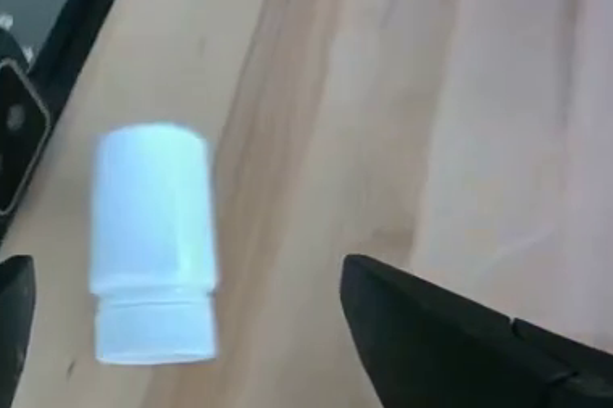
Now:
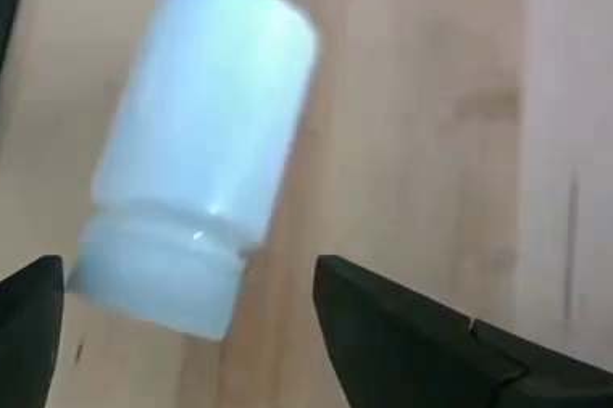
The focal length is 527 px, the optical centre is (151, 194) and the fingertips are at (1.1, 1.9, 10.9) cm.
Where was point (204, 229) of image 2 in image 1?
[178, 287]
